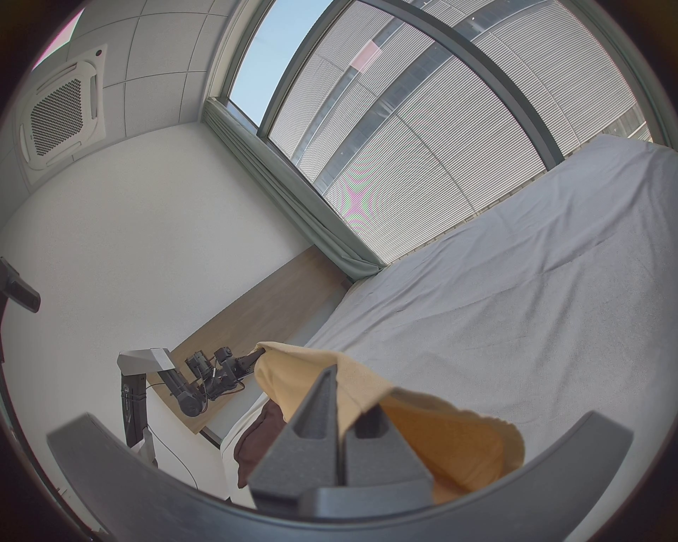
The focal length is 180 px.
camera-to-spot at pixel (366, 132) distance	101.2 centimeters
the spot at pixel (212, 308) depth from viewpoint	92.5 centimeters
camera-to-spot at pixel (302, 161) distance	135.6 centimeters
